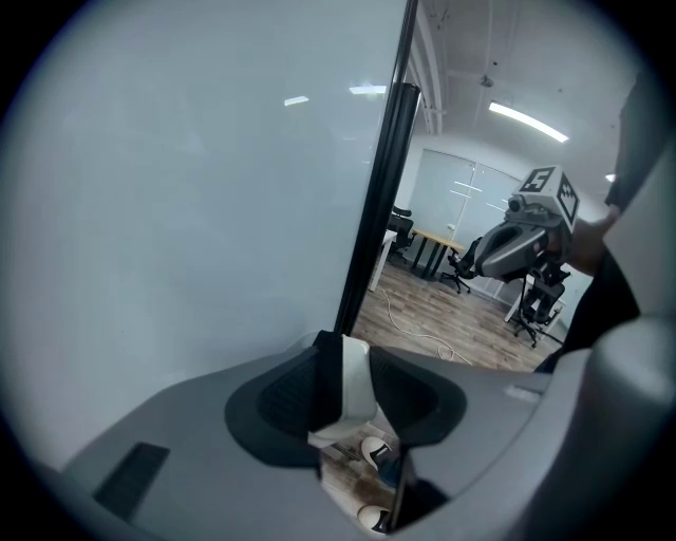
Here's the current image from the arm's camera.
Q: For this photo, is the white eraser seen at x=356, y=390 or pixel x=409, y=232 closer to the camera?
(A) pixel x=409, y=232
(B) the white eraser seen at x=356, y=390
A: B
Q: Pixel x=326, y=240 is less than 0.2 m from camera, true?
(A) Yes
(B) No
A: A
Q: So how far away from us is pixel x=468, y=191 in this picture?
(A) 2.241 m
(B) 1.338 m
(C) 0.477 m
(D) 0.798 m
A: A
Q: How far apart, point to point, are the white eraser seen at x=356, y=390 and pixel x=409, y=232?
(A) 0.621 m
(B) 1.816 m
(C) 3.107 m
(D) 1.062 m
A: C
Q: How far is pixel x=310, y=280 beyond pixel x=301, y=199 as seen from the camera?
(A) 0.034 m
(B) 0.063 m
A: A
